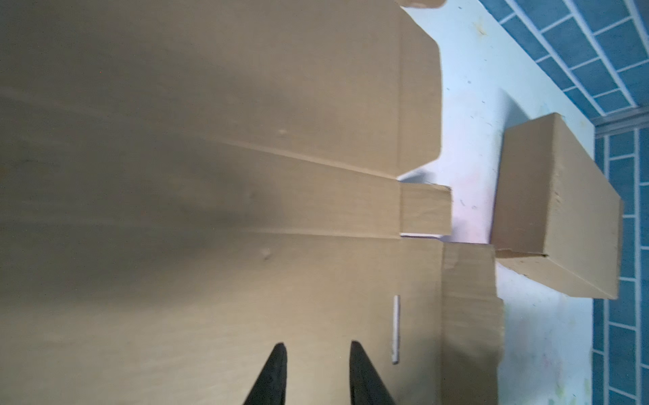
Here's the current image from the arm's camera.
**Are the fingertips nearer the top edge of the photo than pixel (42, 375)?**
Yes

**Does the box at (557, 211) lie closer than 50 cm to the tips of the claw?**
Yes

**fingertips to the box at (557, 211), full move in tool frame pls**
28.5 cm to the right; 2.1 cm down; 17.6 cm forward

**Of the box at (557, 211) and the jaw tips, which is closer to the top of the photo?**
The box at (557, 211)

